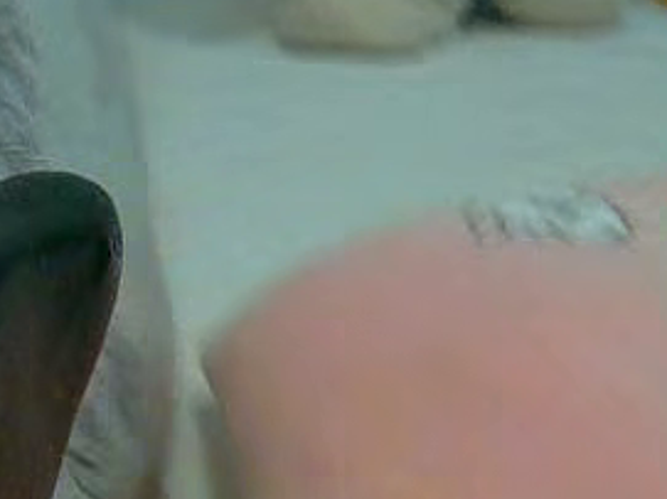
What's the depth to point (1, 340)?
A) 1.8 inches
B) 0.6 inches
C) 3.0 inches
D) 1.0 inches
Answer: C) 3.0 inches
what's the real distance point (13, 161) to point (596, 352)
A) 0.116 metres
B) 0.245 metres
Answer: B) 0.245 metres
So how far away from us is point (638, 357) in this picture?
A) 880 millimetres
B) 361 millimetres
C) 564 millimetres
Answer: B) 361 millimetres
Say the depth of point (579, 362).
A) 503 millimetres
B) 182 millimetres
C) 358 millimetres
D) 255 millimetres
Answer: C) 358 millimetres
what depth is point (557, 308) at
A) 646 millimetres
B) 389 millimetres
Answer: B) 389 millimetres
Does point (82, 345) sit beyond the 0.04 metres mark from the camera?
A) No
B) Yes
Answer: B) Yes
